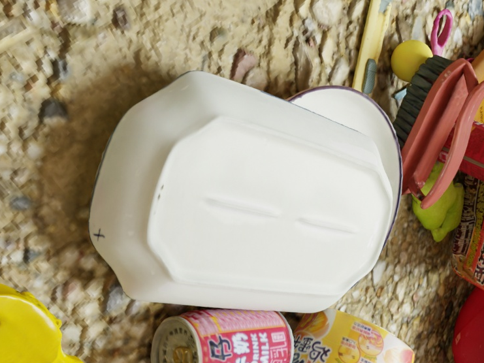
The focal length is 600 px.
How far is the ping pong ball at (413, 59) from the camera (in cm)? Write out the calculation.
Edges: (423, 42), (394, 74)
Real size ≈ 4.1 cm
Apparent size = sqrt((423 - 394)^2 + (74 - 42)^2) = 43 px
Distance from the camera = focal length * real size / apparent size = 600 * 4.1 / 43 = 57.2 cm
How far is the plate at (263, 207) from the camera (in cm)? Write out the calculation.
Edges: (92, 192), (399, 192)
Real size ≈ 22.5 cm
Apparent size = 399 - 92 = 307 px
Distance from the camera = focal length * real size / apparent size = 600 * 22.5 / 307 = 44.0 cm
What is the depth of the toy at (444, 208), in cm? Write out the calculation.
Edges: (437, 161), (438, 242)
Real size ≈ 9.1 cm
Apparent size = sqrt((438 - 437)^2 + (242 - 161)^2) = 81 px
Distance from the camera = focal length * real size / apparent size = 600 * 9.1 / 81 = 67.4 cm
